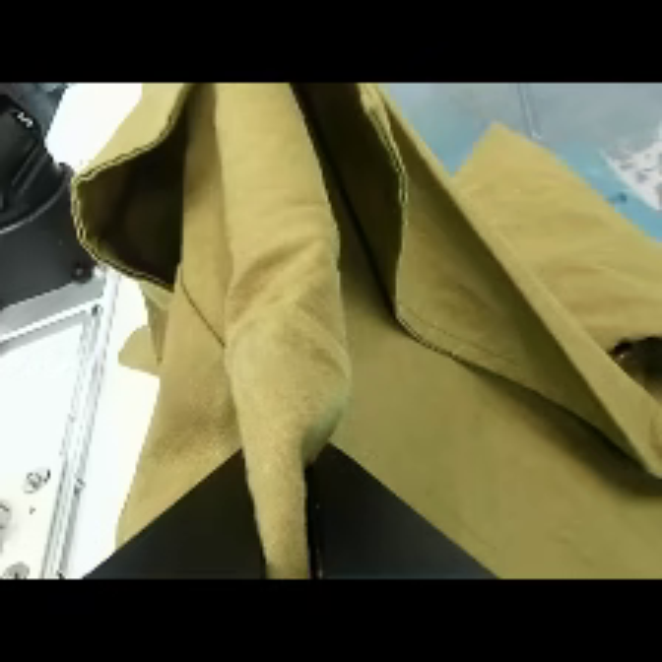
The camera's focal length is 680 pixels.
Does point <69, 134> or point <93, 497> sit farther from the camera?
Point <69, 134> is further.
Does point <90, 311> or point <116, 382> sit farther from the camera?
Point <90, 311> is the farther one.
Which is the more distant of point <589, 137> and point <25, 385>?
It would be point <25, 385>.
